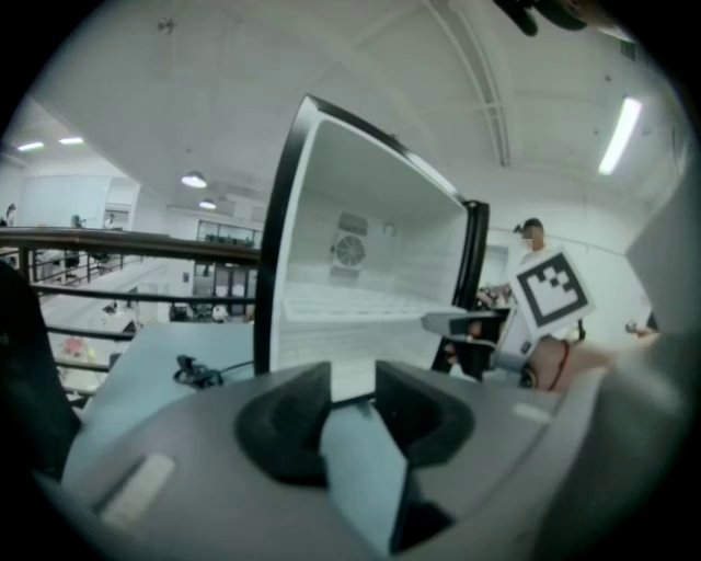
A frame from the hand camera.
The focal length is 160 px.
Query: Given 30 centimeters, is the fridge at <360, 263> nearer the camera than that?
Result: No
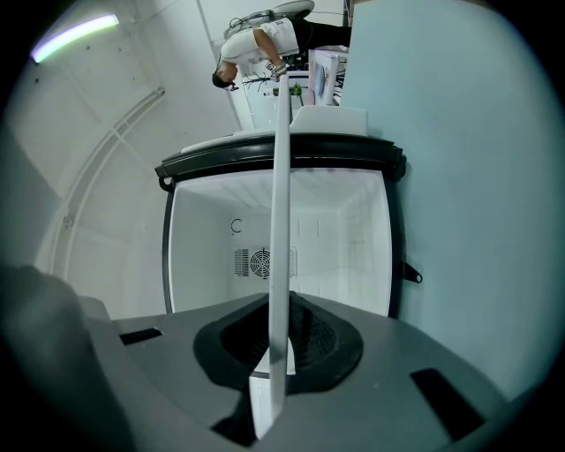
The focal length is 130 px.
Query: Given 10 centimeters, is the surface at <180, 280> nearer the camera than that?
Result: No
